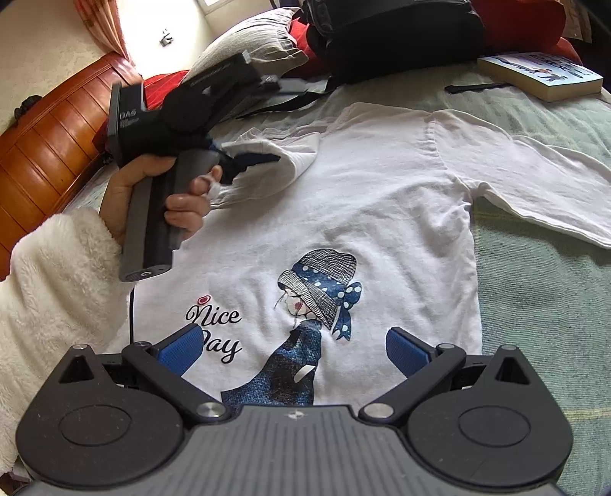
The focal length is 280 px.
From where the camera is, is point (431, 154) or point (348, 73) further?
point (348, 73)

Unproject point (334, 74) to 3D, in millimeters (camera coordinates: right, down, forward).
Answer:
(78, -372, 473)

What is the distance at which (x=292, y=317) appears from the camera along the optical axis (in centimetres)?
19.9

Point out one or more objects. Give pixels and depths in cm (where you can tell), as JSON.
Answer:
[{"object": "grey pillow", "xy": [248, 38], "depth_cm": 56.4}, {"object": "white T-shirt", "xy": [382, 213], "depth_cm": 22.2}, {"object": "black backpack", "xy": [393, 34], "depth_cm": 34.1}, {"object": "book", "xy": [542, 72]}, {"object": "green bed cover", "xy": [535, 305], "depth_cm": 13.5}, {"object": "fluffy white sleeve", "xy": [50, 286]}]

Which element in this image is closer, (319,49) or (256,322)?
(256,322)

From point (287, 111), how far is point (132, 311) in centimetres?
43.2

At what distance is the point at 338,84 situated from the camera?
489 mm

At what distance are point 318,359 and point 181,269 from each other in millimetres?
189

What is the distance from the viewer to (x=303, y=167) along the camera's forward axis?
0.30 m

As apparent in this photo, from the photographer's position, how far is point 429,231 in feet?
0.64

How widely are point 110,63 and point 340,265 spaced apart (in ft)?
6.07

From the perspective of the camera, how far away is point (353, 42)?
0.37 m

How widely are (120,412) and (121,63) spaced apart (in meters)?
1.93

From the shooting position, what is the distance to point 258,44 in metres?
0.54

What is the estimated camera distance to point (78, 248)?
7.13 inches

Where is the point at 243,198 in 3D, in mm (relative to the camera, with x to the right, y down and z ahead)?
(-59, -73, 318)

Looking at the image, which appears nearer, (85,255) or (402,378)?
(402,378)

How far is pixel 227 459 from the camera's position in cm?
4.2
